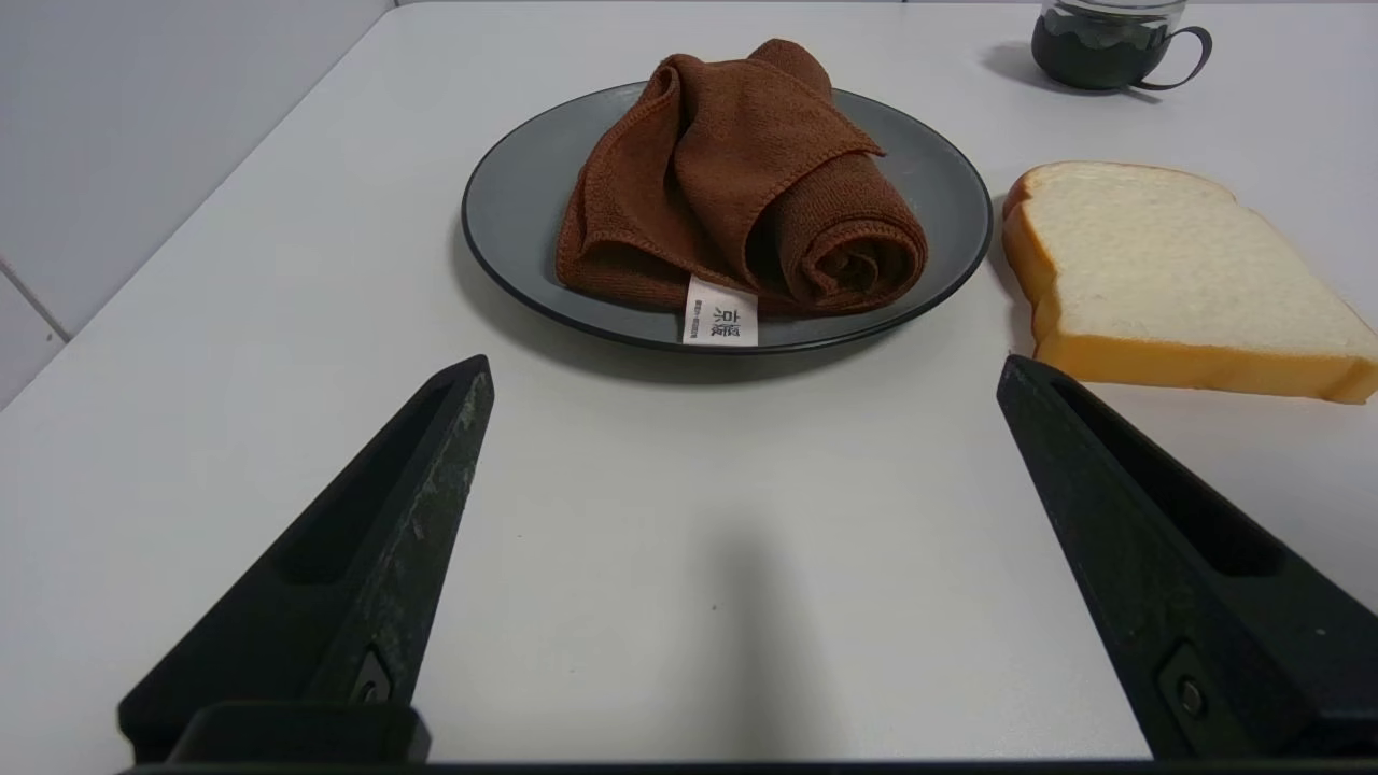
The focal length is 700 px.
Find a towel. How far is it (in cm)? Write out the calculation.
Pixel: (744, 182)
Edge pixels: (579, 170), (893, 184)
Apparent span = √((893 - 579)² + (184 - 170)²) = 314 px
Real span ≈ 12.3 cm
Distance = focal length · real span / apparent span = 700 · 12.3 / 314 = 27.4 cm
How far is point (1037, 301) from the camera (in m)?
0.272
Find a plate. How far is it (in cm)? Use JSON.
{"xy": [518, 205], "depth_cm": 30.7}
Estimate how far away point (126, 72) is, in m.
0.296
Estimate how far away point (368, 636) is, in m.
0.073
